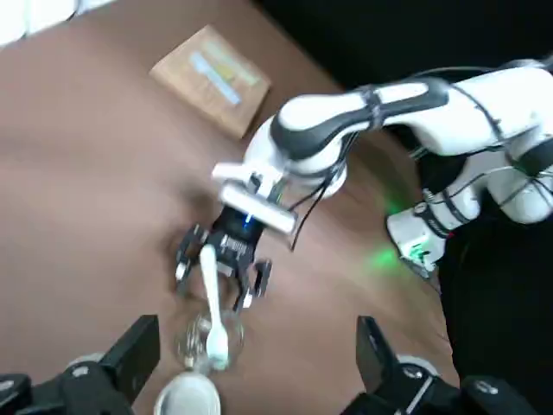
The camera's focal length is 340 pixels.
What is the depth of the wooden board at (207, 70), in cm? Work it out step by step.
Actual size: about 23.4 cm
Endpoints: (176, 47), (257, 108)
Apparent size = sqrt((257 - 176)^2 + (108 - 47)^2) = 101 px
Distance from the camera = focal length * actual size / apparent size = 340 * 23.4 / 101 = 78.8 cm
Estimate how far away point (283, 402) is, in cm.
51.2
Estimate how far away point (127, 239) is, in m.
0.49
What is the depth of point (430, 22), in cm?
116.4
